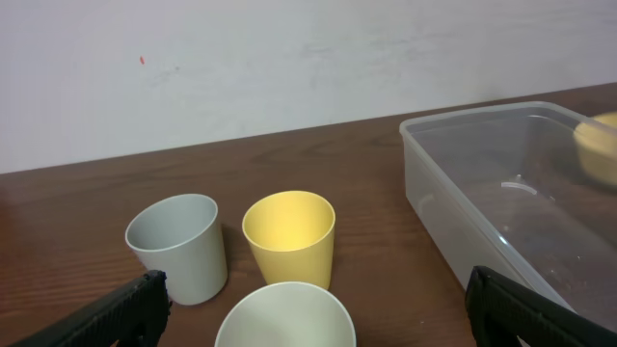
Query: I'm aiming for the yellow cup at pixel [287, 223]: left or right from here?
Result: left
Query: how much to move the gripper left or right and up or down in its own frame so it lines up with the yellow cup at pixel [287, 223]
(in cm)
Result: left: 2.2 centimetres, down: 10.2 centimetres
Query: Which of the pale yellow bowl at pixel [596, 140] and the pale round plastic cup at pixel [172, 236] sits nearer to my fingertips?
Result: the pale round plastic cup
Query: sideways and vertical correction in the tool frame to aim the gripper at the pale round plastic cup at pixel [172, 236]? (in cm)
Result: left: 13.5 centimetres, down: 11.7 centimetres
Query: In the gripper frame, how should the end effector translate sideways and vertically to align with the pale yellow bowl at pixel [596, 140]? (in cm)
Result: right: 27.1 centimetres, down: 2.8 centimetres
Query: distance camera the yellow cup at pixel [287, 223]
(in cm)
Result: about 30.0 centimetres
